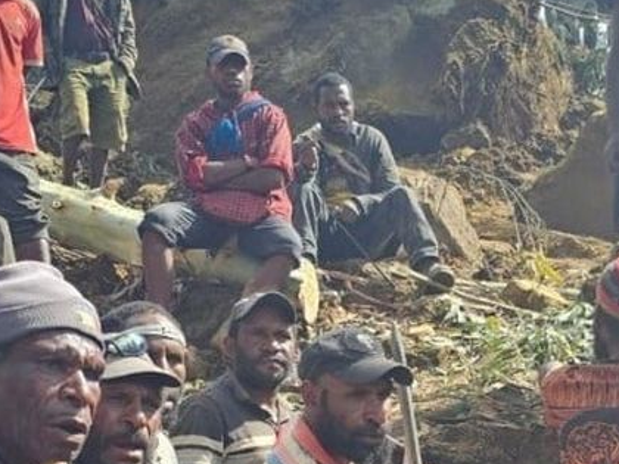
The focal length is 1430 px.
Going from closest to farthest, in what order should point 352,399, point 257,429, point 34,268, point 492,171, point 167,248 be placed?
point 34,268 < point 352,399 < point 257,429 < point 167,248 < point 492,171

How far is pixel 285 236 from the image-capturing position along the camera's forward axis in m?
7.54

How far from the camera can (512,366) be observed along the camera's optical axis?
7012 mm

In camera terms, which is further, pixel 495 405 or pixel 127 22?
pixel 127 22

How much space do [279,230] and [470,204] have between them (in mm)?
5379

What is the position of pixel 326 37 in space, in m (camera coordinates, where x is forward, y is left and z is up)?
(15.59, -0.20, 2.10)

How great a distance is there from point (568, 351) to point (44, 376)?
15.1 ft

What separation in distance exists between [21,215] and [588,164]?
21.0ft

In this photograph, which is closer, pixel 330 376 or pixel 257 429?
pixel 330 376

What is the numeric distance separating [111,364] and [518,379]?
3.58m

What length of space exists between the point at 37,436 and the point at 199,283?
19.0 feet

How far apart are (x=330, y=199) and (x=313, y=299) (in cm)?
170

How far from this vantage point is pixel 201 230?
767 cm

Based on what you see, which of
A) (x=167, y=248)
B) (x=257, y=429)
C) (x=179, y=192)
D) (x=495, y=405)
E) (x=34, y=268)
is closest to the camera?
(x=34, y=268)

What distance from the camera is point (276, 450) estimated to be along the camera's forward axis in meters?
3.99

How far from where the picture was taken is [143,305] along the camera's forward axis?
14.8 feet

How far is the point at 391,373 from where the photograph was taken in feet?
13.3

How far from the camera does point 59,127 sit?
455 inches

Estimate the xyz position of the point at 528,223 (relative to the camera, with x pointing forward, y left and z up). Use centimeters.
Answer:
(1206, -186, 8)

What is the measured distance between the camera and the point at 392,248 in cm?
932

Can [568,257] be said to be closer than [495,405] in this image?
No

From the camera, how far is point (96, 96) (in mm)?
10933

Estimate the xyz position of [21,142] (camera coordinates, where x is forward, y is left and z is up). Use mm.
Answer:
(7552, 1470, 459)
